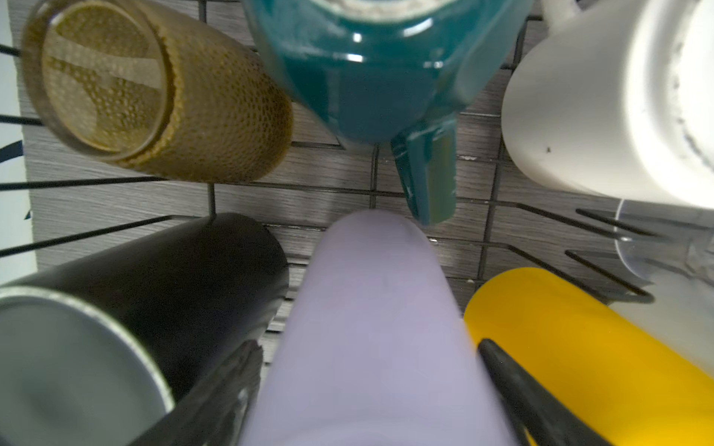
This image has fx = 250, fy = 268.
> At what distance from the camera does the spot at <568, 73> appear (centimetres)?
about 9.8 cm
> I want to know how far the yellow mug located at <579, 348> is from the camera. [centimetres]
about 10.0 cm
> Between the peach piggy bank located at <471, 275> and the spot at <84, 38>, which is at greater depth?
not in view
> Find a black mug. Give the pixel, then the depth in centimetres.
<153, 290>, 8.8 cm
